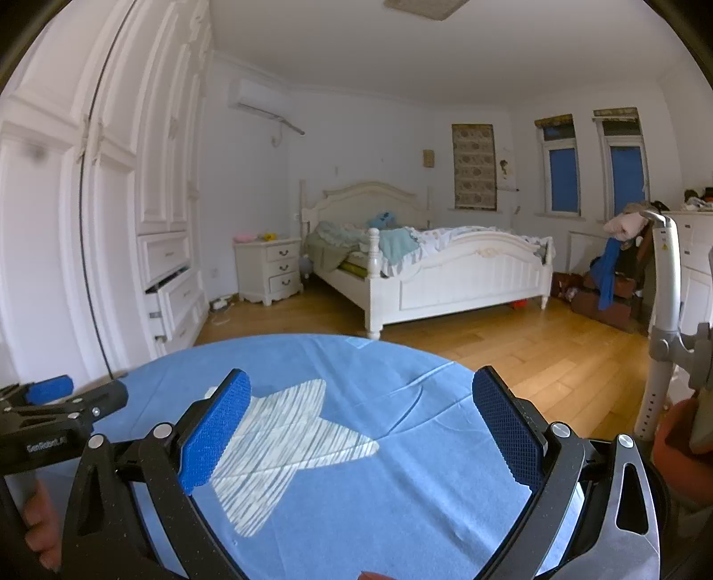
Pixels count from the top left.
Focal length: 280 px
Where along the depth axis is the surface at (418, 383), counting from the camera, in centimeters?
32.1

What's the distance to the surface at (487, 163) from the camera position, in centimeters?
352.0

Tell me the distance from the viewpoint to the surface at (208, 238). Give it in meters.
2.319

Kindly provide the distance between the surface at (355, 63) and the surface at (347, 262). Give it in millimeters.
2624

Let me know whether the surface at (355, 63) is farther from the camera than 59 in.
yes

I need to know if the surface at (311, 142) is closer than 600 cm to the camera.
yes

